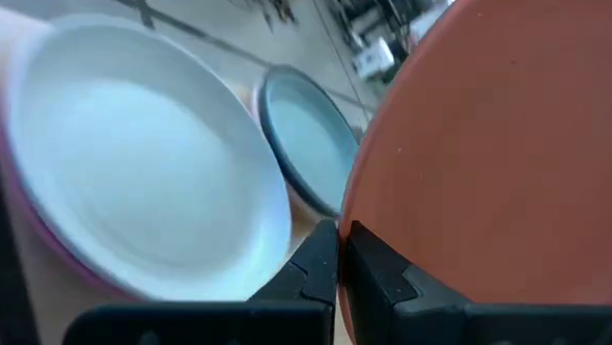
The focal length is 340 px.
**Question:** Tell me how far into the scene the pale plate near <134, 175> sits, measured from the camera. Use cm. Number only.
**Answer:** 20.9

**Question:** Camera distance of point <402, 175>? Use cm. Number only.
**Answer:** 11.5

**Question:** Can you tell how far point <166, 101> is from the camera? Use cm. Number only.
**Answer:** 25.9

